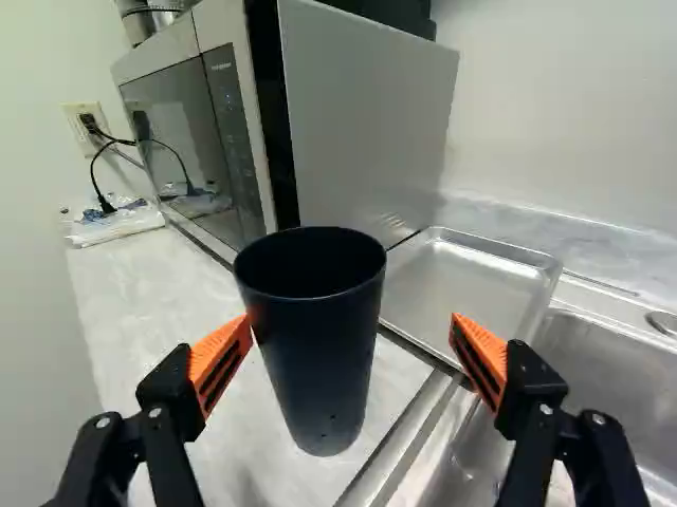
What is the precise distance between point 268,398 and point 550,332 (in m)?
0.39

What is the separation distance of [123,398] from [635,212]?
28.28 inches

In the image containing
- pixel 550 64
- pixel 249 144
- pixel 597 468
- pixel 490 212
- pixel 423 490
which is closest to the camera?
pixel 597 468

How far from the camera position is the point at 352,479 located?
7.62 inches

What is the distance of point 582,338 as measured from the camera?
0.35 metres

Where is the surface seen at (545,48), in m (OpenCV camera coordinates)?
(0.301, -0.333, 0.374)

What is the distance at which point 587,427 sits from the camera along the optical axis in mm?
97

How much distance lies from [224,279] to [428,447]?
1.229 ft

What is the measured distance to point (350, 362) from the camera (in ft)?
0.49

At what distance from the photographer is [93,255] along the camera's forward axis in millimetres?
505

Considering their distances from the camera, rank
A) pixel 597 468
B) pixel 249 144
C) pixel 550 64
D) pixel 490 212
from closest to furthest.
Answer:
1. pixel 597 468
2. pixel 249 144
3. pixel 550 64
4. pixel 490 212

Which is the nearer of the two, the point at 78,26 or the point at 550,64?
the point at 550,64

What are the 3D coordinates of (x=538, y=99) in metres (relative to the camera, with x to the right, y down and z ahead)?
(0.309, -0.270, 0.403)

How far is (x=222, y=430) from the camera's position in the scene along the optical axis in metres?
0.23

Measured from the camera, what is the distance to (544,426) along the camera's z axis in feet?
0.32

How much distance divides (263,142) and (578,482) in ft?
0.93

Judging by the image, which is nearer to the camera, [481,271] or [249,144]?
[249,144]

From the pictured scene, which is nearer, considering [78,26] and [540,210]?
[540,210]

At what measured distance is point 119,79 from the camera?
0.42m

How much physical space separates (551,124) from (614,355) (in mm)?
361

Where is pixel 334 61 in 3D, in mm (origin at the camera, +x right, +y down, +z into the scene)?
(-13, -194, 239)

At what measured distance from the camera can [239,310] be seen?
1.196 feet

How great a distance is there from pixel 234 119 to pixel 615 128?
0.52 meters
